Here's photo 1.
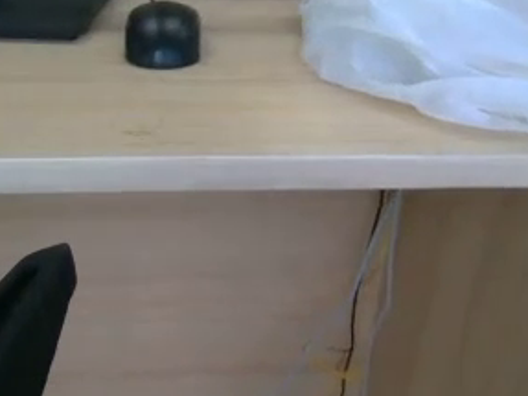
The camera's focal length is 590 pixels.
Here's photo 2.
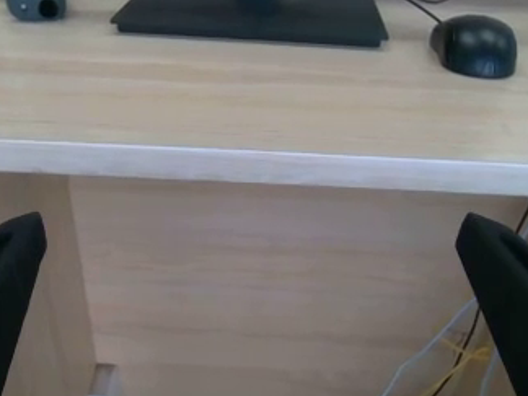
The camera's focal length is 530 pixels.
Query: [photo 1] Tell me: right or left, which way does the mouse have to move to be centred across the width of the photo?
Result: Right
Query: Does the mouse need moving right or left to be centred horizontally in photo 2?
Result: Left
